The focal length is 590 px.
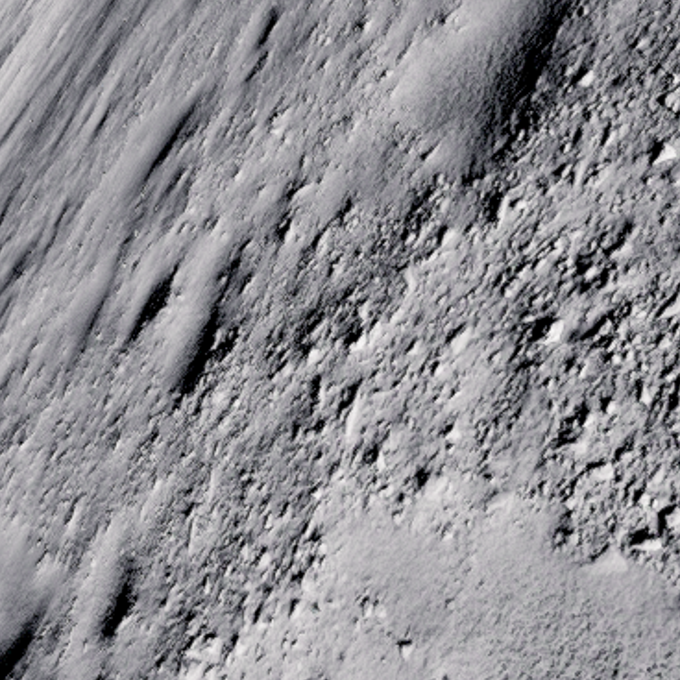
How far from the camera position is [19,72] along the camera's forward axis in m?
19.4

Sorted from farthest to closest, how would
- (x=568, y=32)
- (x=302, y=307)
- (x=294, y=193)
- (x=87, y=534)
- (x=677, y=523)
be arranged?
1. (x=87, y=534)
2. (x=294, y=193)
3. (x=302, y=307)
4. (x=568, y=32)
5. (x=677, y=523)

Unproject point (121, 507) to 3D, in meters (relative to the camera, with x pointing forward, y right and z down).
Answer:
(3.54, -1.23, 0.97)

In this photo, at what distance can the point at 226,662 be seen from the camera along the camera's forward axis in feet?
7.70

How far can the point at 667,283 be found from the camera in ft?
5.09

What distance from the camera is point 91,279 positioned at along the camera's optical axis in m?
5.73

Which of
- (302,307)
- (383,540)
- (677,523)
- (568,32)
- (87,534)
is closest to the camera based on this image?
(677,523)

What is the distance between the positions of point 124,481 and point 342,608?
6.76 feet

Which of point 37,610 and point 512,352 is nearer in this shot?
point 512,352

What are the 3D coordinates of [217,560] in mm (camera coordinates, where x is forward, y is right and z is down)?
(2639, -521, 971)

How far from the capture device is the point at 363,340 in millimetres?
2447

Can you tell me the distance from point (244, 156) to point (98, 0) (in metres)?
12.0

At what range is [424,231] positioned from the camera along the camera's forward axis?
2.41m

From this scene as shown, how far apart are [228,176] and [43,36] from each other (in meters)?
18.3

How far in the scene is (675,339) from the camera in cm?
148

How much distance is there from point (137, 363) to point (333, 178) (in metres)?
1.95

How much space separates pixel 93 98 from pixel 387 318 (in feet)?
27.5

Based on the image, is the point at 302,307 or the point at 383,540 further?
the point at 302,307

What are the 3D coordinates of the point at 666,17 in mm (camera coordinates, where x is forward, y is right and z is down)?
(1882, 1087, -1069)

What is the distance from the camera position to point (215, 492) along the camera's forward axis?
2856 millimetres

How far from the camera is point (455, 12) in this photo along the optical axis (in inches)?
112

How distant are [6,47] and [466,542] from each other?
30.4m

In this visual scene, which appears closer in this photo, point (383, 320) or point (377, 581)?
point (377, 581)
